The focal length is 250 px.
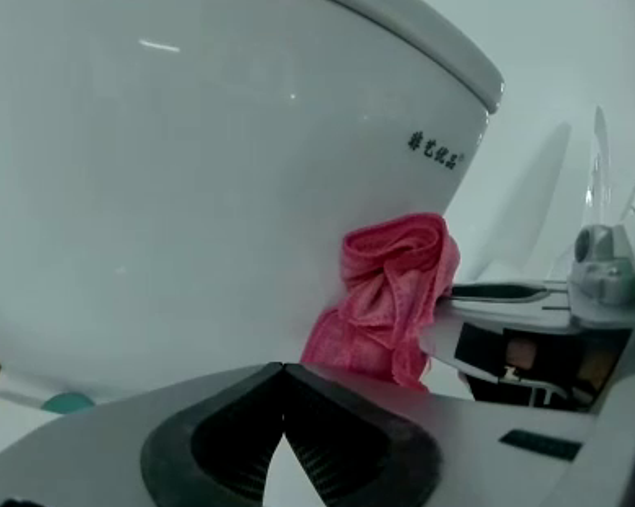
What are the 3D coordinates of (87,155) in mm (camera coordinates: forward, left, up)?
(71, 94, 41)

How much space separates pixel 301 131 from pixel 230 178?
0.037 metres

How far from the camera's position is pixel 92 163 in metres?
0.074

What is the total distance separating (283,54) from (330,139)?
0.135 feet

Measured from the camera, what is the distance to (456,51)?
0.320 ft

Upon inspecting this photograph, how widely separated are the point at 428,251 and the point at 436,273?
0.064 feet

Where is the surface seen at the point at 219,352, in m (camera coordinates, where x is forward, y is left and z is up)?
(0.167, 0.071, -0.075)

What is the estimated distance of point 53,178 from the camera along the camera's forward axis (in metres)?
0.069

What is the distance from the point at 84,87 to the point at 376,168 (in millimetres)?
136

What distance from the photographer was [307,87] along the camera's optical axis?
0.089 metres

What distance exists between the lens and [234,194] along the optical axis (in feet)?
0.347

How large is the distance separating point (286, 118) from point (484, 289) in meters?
0.159

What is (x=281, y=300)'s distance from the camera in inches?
6.18

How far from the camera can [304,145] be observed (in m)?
0.103

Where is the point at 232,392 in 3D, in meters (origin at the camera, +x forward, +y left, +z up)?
(0.078, 0.029, -0.050)

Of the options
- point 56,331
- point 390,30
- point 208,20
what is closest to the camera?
point 208,20

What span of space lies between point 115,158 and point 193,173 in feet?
0.114

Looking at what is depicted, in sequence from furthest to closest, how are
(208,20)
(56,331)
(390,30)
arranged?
(56,331) > (390,30) > (208,20)

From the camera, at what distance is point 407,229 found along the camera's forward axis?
14.3 cm

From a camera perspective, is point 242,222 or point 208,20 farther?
point 242,222

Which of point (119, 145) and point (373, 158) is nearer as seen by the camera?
point (119, 145)

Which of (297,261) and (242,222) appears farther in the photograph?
(297,261)

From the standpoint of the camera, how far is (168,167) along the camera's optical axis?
0.288 ft
